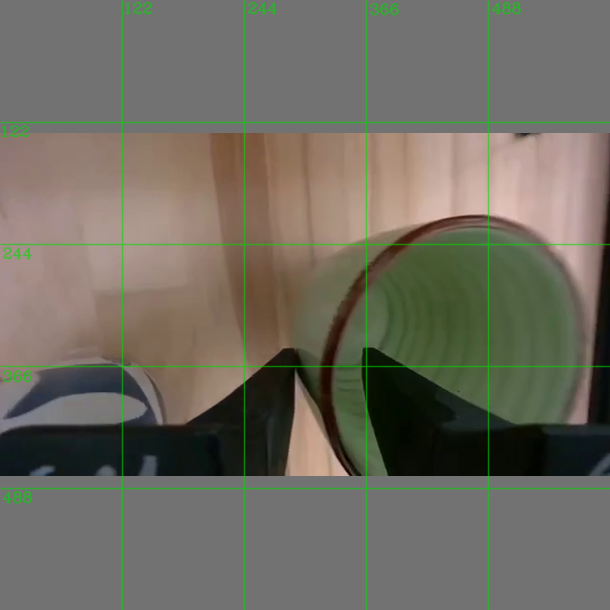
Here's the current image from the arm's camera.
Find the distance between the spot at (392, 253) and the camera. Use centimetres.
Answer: approximately 8.2 cm
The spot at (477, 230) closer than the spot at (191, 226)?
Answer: yep
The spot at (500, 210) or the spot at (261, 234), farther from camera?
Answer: the spot at (500, 210)
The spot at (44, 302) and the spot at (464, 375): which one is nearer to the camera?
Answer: the spot at (464, 375)
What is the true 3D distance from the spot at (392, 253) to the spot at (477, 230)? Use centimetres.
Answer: approximately 3.3 cm
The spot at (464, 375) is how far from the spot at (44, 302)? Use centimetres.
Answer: approximately 19.8 cm
